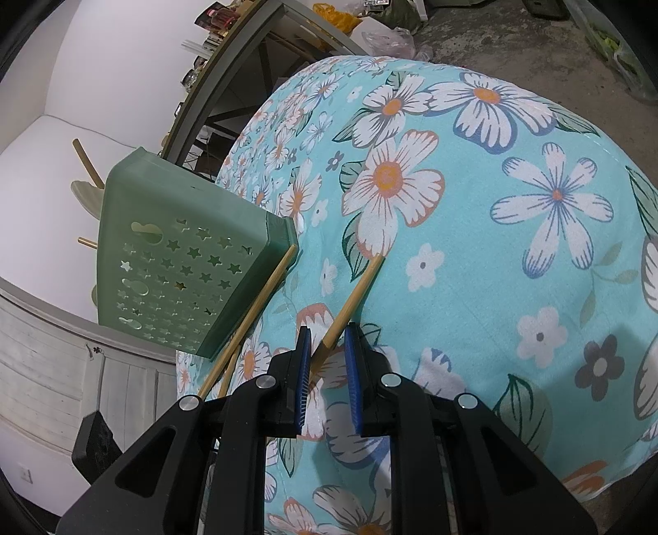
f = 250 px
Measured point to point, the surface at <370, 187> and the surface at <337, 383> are 10.0cm apart.
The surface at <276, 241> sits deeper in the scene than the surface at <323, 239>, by 2.4cm.
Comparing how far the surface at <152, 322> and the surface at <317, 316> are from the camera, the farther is the surface at <152, 322>.
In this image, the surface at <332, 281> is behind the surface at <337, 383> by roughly 2.4cm.
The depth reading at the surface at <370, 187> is 12.9cm.
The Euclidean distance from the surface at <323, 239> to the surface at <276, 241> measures 4.1cm.
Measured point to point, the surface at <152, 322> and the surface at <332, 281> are 18.6cm apart.
